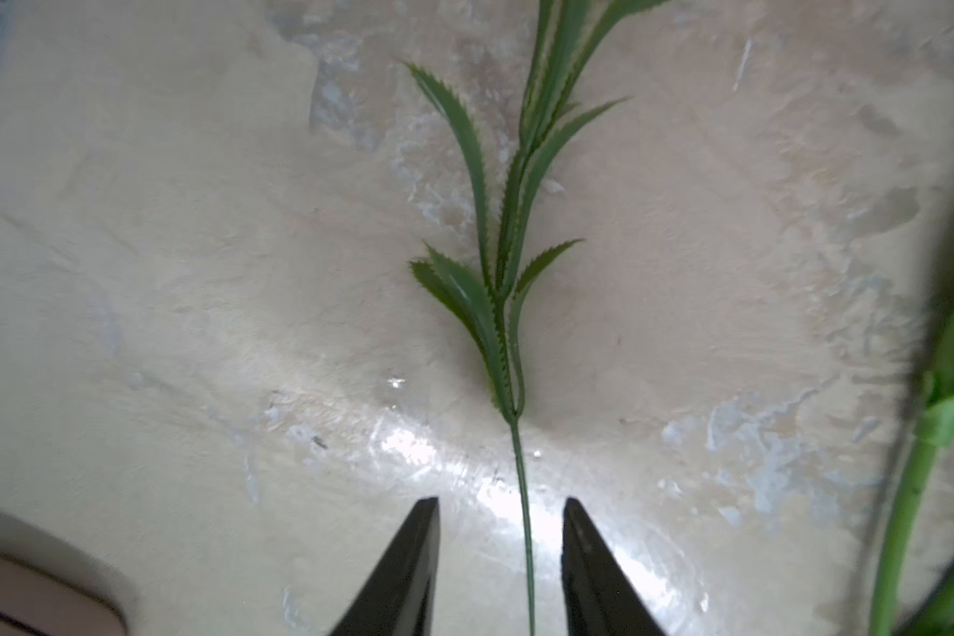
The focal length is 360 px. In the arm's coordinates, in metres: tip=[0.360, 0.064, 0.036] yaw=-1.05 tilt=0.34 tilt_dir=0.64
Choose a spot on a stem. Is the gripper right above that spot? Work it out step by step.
Stem: at (515, 436)
Going straight down, the gripper lands at: (497, 470)
Error right in the picture ~ 0.006 m
Error up in the picture ~ 0.011 m
Picture right, in the arm's axes = (cos(yaw), sin(yaw)) = (cos(-1.05), sin(-1.05)) = (0.498, -0.867)
Picture up, in the arm's axes = (-sin(yaw), cos(yaw)) = (0.867, 0.498)
Move = error right * picture right + error up * picture up = 0.006 * (0.498, -0.867) + 0.011 * (0.867, 0.498) = (0.013, 0.000) m
Goal = tip + move = (0.360, 0.064) + (0.013, 0.000) = (0.373, 0.064) m
Distance to move = sqrt(0.013**2 + 0.000**2) = 0.013 m
Lined up (within 0.02 m)? 0.013 < 0.02, so yes
